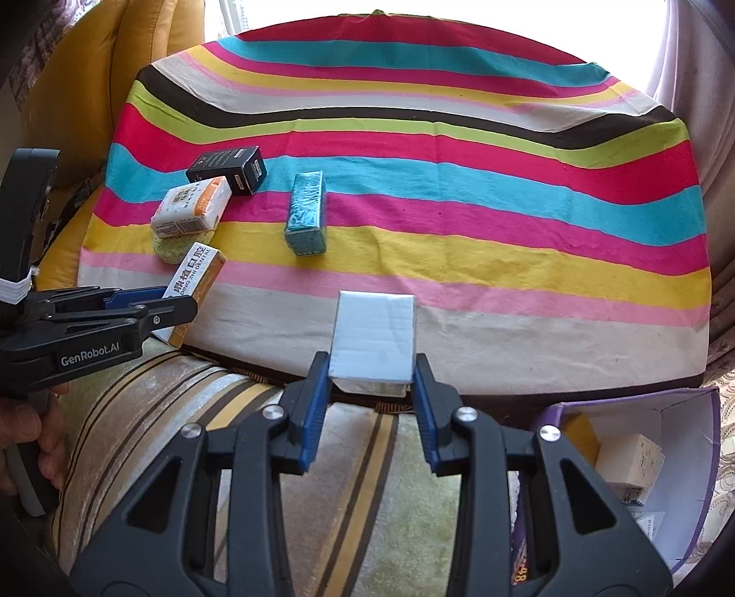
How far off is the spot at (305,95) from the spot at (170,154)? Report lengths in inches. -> ~9.9 in
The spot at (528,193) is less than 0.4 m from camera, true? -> Yes.
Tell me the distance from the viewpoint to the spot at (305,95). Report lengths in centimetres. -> About 40.9 cm from the camera.
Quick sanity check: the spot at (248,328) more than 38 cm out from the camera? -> No.
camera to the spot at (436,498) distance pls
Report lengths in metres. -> It's 0.102 m away.
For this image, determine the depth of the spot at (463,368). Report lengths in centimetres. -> Maybe 17.0 cm.
